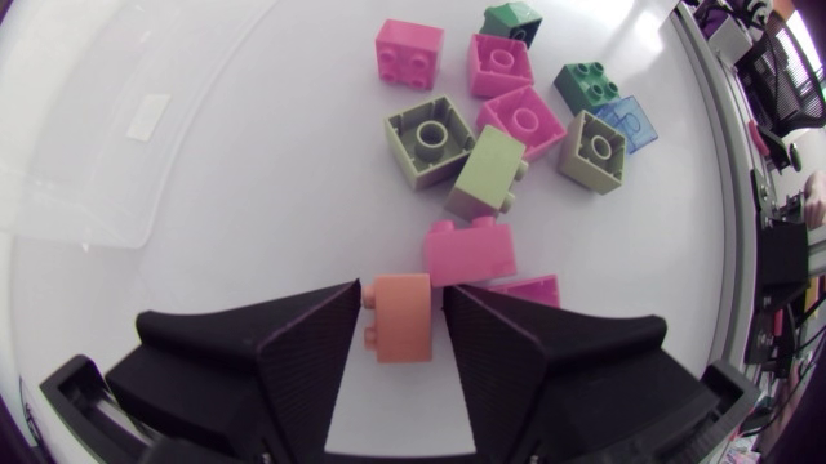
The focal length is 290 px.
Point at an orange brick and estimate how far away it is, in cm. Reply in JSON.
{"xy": [402, 324], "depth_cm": 9.7}
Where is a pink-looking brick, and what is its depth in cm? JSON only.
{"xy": [467, 249], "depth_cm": 10.0}
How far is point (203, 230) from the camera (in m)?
0.132
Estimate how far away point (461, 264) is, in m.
0.100
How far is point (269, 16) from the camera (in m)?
0.174
